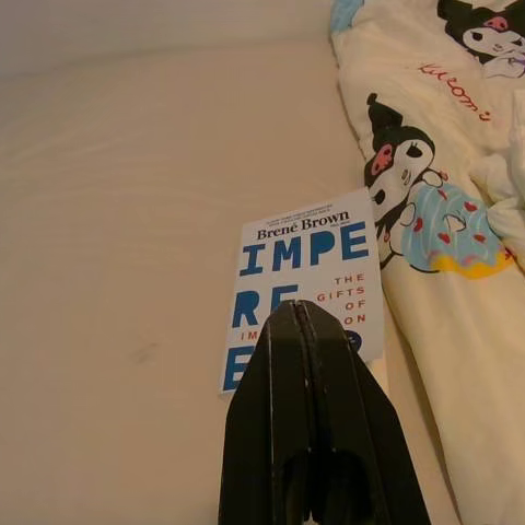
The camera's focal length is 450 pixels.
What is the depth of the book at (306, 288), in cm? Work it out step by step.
Actual span ≈ 14.0 cm
Opposite edges: (231, 306), (380, 272)
Span in pixels = √((380 - 231)² + (306 - 272)²) = 153 px
Distance from the camera = focal length × actual span / span in pixels = 450 × 14.0 / 153 = 41.2 cm
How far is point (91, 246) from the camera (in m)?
0.528
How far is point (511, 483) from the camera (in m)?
0.306
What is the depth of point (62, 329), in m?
0.452
